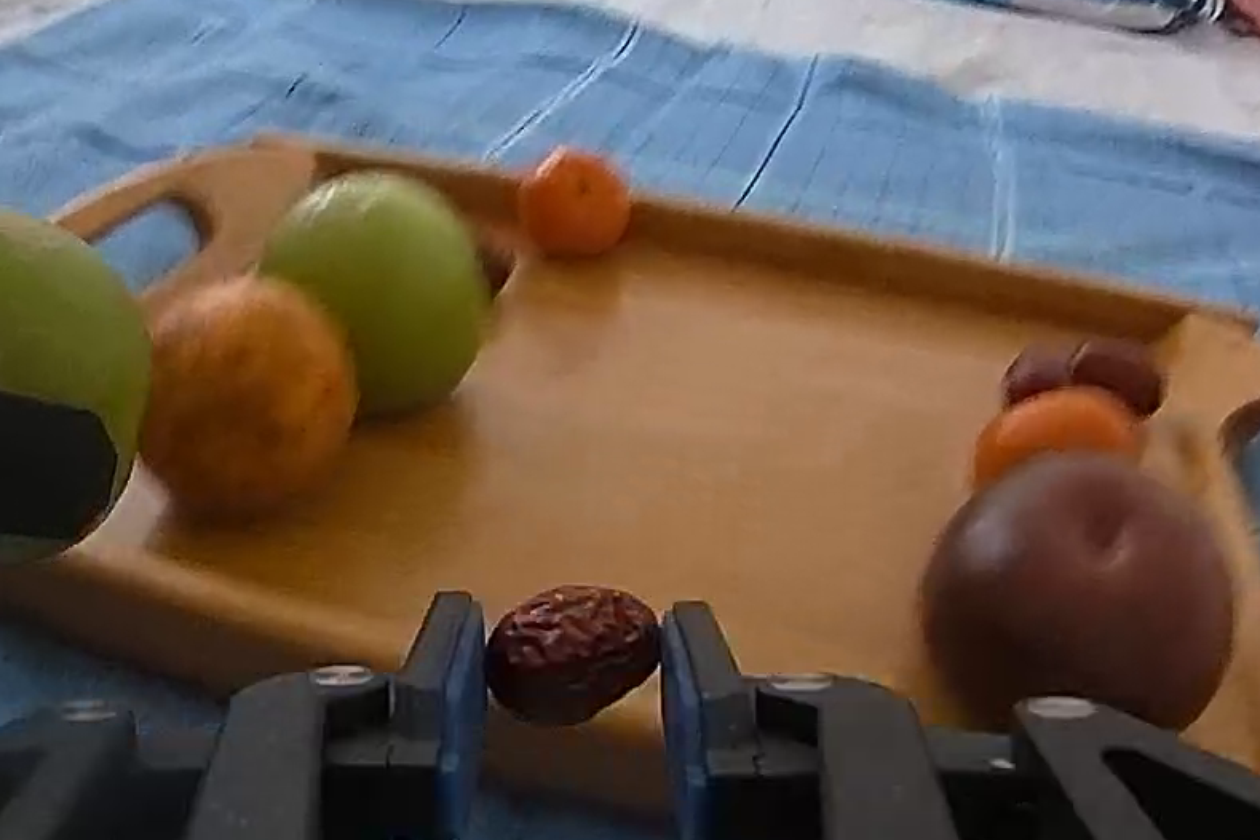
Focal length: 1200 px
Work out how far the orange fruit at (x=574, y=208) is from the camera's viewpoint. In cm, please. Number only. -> 39.1
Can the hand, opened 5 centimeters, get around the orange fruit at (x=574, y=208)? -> Yes.
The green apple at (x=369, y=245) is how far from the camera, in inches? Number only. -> 11.3
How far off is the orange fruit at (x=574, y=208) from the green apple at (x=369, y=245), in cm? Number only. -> 11.8
